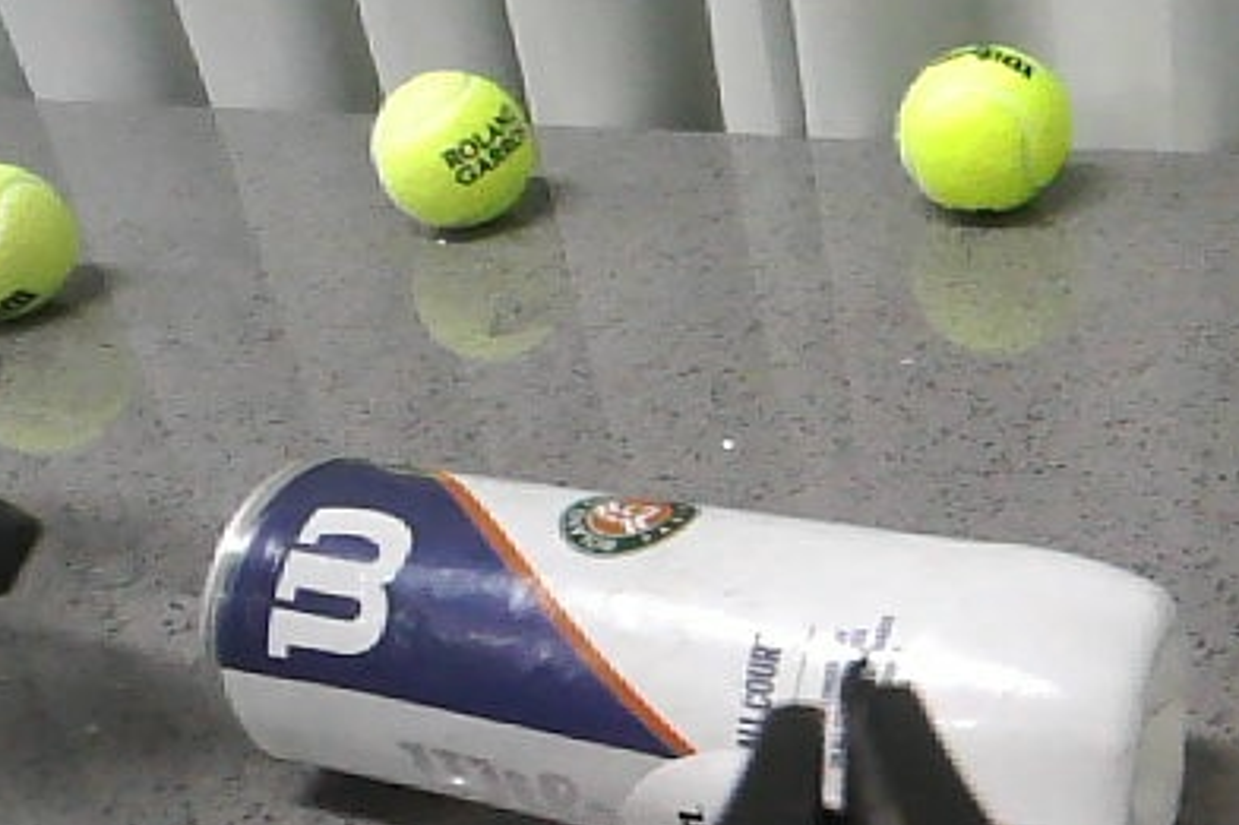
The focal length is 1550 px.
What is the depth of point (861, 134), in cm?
72.3
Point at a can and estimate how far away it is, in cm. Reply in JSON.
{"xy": [542, 649], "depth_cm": 31.8}
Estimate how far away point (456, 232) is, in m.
0.692
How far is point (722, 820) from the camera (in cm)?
9.4
